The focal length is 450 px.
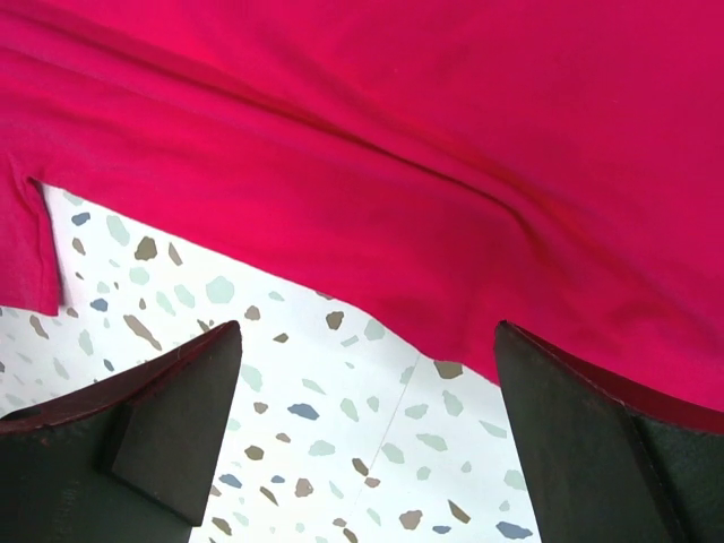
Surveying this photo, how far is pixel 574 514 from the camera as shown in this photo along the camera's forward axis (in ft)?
0.30

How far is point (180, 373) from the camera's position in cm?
10.1

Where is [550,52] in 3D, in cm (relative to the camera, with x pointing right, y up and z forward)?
(6.1, 7.7, 15.0)

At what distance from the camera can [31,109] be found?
0.23 meters

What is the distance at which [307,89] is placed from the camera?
0.18 m

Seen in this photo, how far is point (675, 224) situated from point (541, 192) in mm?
48

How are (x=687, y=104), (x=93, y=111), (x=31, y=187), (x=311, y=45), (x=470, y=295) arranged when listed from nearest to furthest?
(x=687, y=104) < (x=311, y=45) < (x=470, y=295) < (x=93, y=111) < (x=31, y=187)

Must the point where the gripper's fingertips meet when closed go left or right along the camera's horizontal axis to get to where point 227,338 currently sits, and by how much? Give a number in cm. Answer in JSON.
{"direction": "left", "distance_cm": 4.2}

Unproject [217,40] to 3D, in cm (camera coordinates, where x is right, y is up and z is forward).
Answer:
(-6.4, 10.0, 18.5)

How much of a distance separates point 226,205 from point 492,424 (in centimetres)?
17.1

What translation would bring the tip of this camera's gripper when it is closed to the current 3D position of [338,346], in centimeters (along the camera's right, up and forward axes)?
(-1.5, -1.8, 8.4)

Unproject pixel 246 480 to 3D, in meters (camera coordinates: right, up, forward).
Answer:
(-0.087, -0.140, 0.307)

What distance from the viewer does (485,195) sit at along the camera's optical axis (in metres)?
0.18

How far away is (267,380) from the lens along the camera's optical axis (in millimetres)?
261

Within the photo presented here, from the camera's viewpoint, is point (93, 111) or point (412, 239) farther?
point (93, 111)

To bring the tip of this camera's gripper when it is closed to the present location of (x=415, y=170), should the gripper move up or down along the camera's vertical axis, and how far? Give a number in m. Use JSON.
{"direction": "up", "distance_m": 0.062}

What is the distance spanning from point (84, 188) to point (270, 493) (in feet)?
0.74

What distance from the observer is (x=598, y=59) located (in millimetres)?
147

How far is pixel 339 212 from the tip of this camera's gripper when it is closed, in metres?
0.07

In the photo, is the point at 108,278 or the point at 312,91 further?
the point at 108,278

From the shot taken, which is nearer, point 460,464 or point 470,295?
point 470,295

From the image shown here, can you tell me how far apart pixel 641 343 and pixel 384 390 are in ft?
0.40

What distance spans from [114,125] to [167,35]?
0.06 metres

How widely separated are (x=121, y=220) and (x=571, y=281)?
233mm

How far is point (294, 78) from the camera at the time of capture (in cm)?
18.1

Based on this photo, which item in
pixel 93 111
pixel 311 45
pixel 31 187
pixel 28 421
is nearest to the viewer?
pixel 28 421

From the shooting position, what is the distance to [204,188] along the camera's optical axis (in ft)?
0.72
